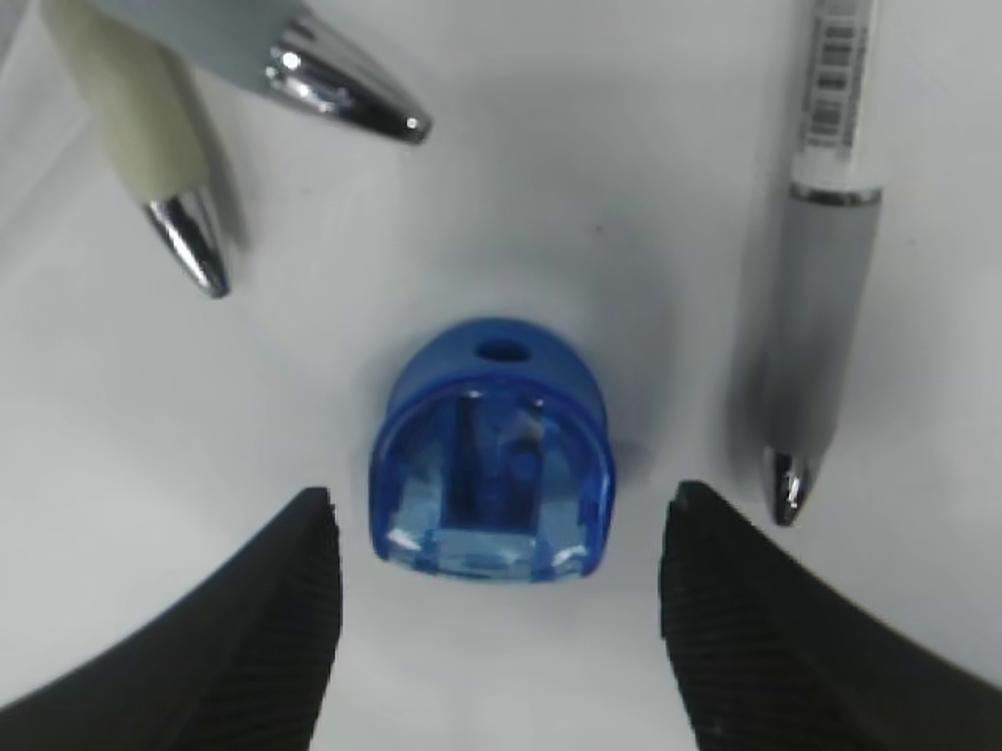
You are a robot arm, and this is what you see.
(1) Is the blue pencil sharpener's width under 0.05 m?
(1) No (2) Yes
Solution: (2)
